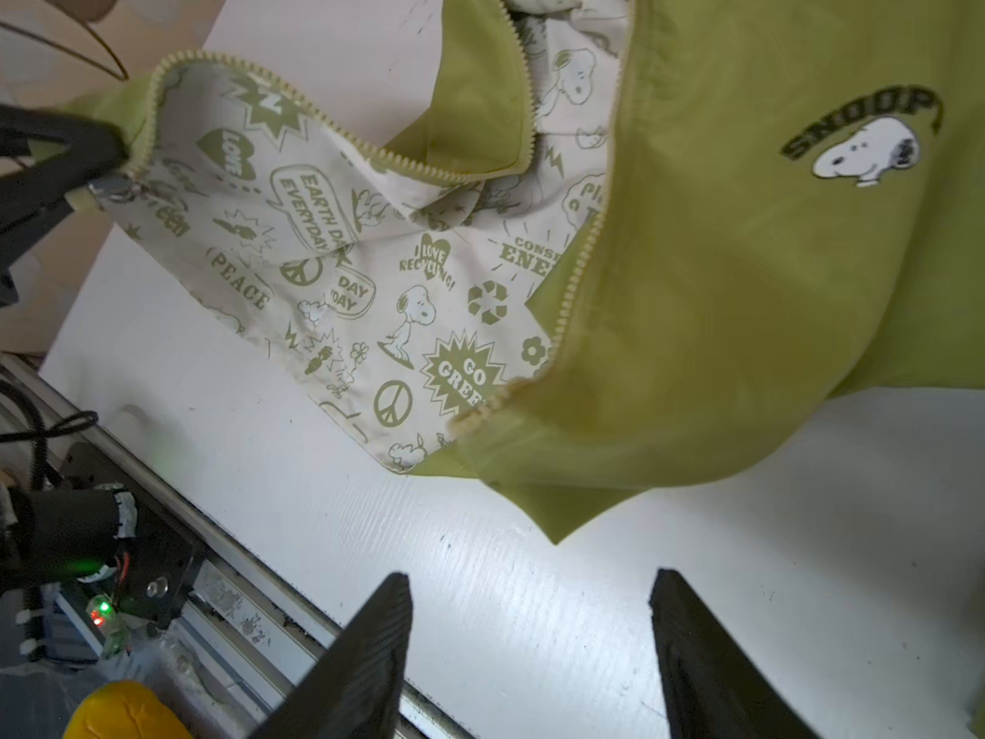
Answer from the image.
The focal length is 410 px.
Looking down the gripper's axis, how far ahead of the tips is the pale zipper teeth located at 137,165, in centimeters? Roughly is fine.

14

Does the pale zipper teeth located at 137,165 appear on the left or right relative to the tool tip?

left

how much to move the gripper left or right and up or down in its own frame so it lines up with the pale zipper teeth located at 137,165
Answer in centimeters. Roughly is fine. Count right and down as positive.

-17, -8

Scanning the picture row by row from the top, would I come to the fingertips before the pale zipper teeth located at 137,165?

no

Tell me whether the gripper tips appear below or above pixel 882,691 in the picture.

above

